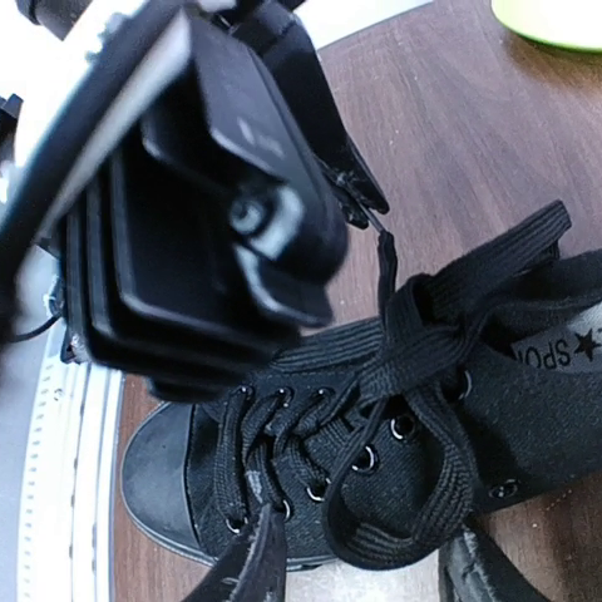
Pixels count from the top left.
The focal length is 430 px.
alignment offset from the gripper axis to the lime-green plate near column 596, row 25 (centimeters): right 16, up 17
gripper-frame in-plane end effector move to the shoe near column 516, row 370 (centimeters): right 3, up 4
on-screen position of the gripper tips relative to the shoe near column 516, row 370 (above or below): below
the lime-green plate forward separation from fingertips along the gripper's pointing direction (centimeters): 20
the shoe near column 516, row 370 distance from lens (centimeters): 9
